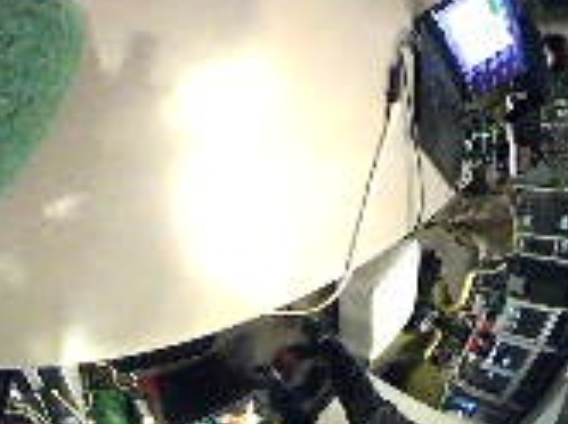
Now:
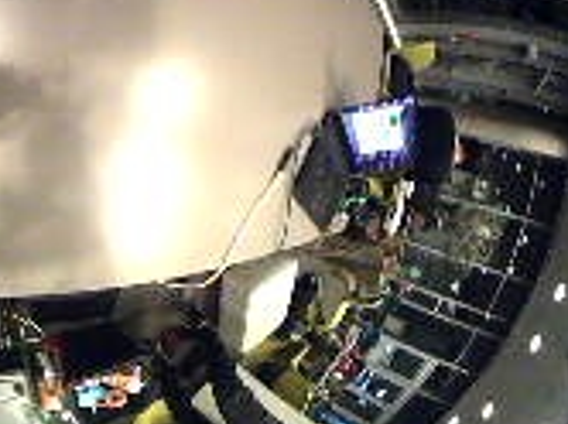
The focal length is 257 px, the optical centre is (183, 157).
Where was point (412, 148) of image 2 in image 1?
[520, 43]
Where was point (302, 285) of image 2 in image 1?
[427, 265]
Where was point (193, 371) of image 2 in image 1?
[316, 390]
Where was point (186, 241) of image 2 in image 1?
[282, 244]
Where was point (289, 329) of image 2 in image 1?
[418, 319]
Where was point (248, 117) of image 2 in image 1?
[322, 20]
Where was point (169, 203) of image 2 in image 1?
[232, 180]
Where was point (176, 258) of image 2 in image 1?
[270, 278]
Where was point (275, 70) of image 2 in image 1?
out of view
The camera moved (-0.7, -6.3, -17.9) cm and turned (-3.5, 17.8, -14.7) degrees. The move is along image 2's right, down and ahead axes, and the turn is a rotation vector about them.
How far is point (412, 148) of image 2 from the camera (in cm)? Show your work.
Match in image 1: (520, 43)
Lens distortion: too large to triangulate
Depth ≈ 62.7 cm
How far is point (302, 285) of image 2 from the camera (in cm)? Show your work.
Match in image 1: (427, 265)
Lens distortion: too large to triangulate
Depth ≈ 250.9 cm
